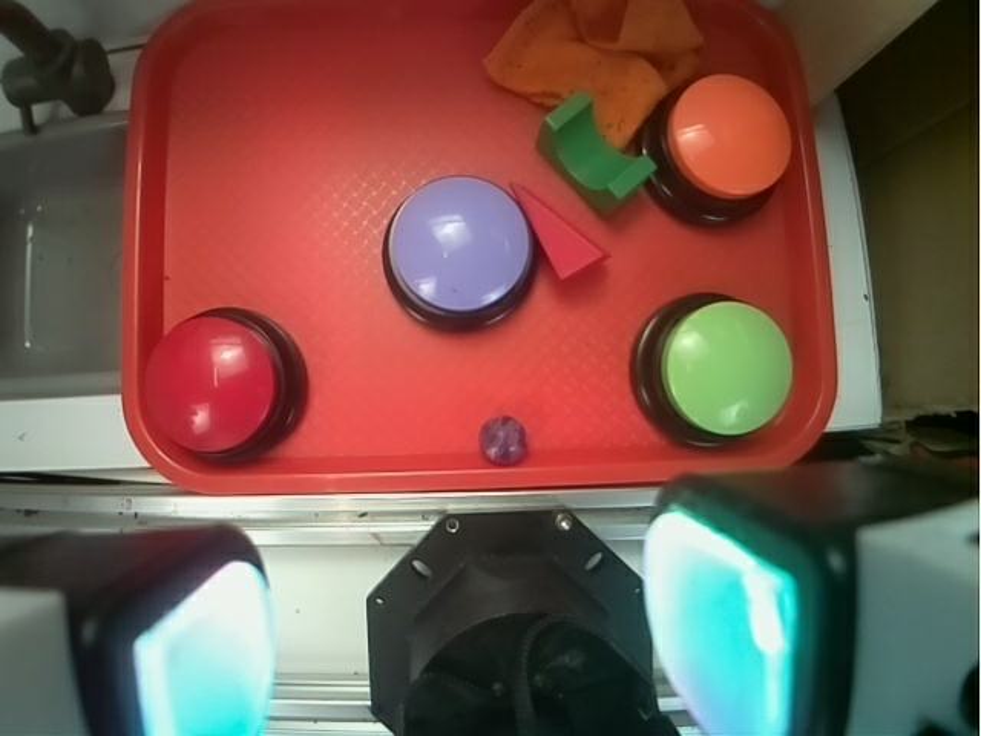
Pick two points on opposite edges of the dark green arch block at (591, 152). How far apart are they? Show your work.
Physical size ≈ 6.3 cm
Edges: (551, 112), (633, 194)
Apparent size = √((633 − 551)² + (194 − 112)²) = 116 px
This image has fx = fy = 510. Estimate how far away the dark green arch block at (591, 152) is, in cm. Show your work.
Distance from the camera = focal length × physical size / apparent size = 510 × 6.3 / 116 = 27.7 cm
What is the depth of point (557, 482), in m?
0.281
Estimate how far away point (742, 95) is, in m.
0.266
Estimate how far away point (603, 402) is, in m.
0.295
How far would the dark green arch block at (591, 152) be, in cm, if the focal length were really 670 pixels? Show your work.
Distance from the camera = focal length × physical size / apparent size = 670 × 6.3 / 116 = 36.4 cm
